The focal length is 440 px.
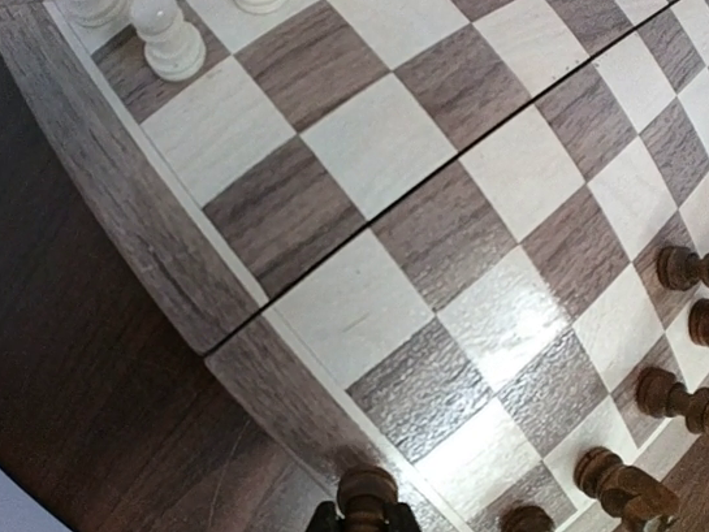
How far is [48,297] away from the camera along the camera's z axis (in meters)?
0.123

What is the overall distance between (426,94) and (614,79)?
68mm

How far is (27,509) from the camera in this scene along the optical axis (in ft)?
0.369

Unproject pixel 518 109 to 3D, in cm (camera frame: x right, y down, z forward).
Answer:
(4.6, -4.5, 11.4)

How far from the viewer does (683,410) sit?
0.103 meters

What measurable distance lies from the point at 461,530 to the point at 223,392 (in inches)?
3.41

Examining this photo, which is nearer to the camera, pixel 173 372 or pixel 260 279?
pixel 260 279

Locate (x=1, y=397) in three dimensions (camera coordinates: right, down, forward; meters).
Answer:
(-0.130, 0.046, 0.120)

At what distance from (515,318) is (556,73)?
75mm

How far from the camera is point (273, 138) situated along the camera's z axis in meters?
0.106

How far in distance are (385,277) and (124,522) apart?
0.130 meters

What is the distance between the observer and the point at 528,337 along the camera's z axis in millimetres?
115

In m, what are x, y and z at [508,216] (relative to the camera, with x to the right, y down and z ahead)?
(0.041, -0.014, 0.113)

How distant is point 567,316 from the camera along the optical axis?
0.117 meters

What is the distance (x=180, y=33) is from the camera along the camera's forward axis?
0.090 m

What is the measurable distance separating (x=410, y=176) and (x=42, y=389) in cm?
14.0

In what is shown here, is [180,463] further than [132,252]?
Yes

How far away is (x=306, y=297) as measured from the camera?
0.107m

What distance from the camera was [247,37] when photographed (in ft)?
0.344

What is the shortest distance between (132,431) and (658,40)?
9.16 inches
